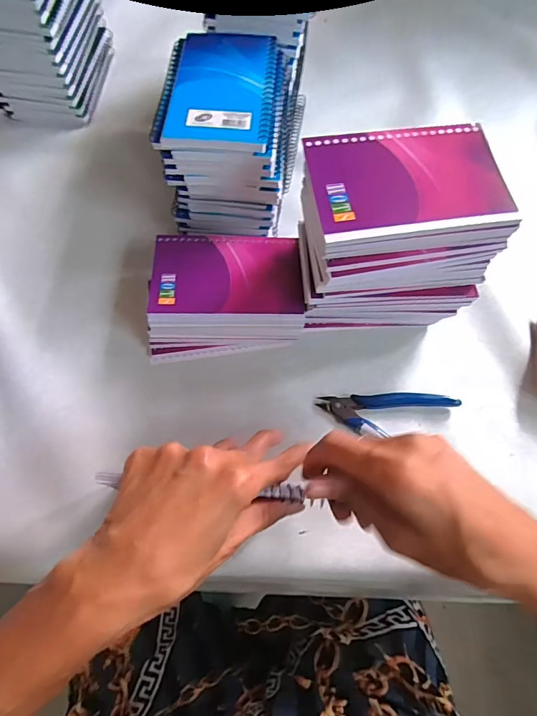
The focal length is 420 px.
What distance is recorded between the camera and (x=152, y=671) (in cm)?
42.2

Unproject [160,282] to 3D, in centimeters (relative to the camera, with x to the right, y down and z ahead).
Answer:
(-9.1, -6.4, 35.6)

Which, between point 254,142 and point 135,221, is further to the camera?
point 135,221

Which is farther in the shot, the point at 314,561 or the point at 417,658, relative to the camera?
the point at 417,658

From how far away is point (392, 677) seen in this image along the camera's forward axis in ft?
1.321

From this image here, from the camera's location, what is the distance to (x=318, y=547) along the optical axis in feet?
1.047

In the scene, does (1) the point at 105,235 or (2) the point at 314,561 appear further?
(1) the point at 105,235

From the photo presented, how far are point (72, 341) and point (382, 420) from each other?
0.287 meters

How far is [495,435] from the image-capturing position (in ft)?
1.177

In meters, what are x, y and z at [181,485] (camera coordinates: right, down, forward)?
(-0.046, 0.067, 0.222)

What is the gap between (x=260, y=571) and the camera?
311 mm

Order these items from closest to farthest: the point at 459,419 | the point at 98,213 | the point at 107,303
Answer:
the point at 459,419 → the point at 107,303 → the point at 98,213

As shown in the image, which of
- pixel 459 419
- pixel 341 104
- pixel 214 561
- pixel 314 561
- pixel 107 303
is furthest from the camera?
pixel 341 104

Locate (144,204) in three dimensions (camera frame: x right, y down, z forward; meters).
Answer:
(-0.131, -0.162, 0.444)

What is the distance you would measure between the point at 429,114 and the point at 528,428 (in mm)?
380

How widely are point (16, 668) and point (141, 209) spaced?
1.282ft

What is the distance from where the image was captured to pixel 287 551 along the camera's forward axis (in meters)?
0.319

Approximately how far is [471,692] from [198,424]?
4.160 feet

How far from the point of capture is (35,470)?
1.078 feet

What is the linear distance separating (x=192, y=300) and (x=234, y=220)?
0.327ft

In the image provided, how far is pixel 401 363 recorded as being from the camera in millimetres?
384

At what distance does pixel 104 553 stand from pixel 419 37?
2.329 feet

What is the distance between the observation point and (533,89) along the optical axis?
0.520m
